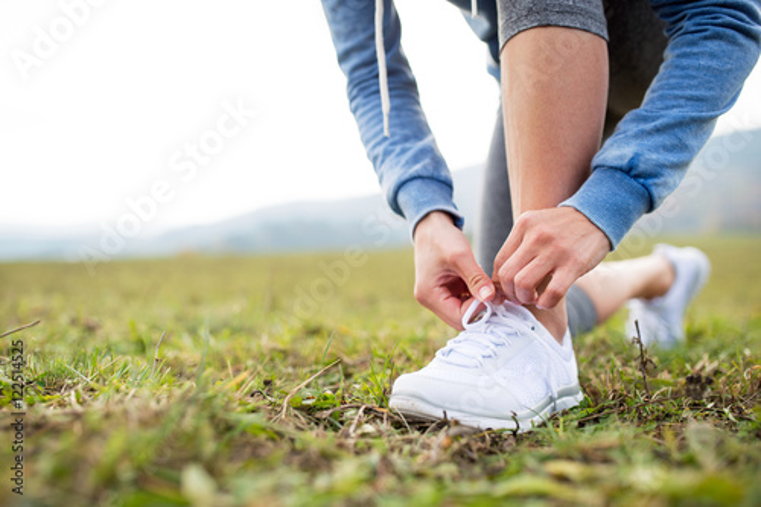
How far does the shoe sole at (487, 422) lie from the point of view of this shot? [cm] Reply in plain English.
Maybe 60.4 centimetres.
